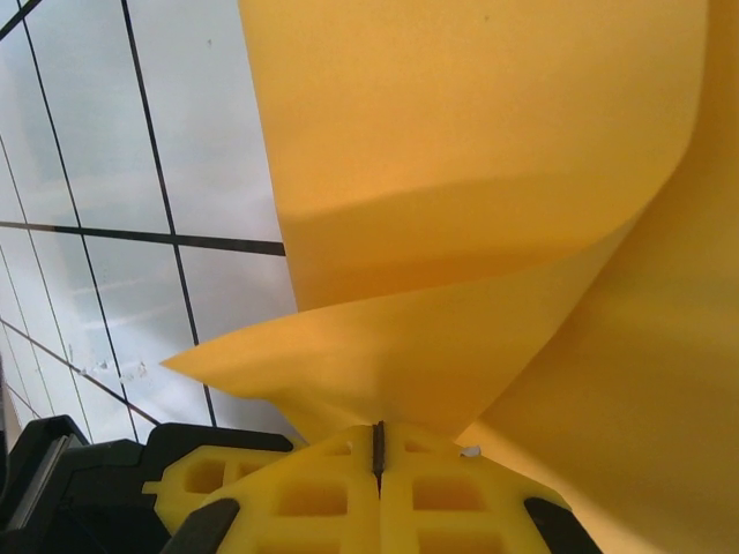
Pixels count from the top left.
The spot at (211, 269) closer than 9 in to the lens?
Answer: Yes
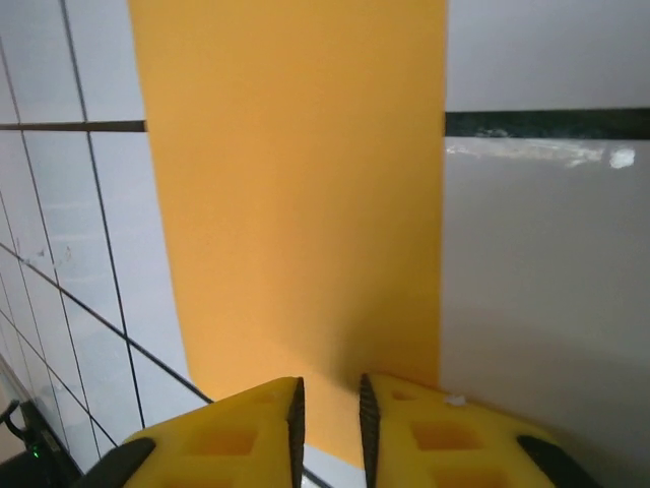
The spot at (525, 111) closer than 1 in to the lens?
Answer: No
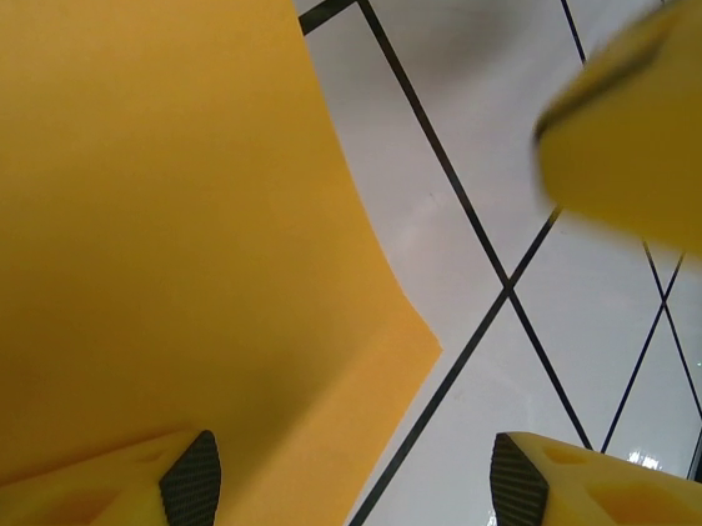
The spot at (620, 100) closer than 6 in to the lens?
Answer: Yes
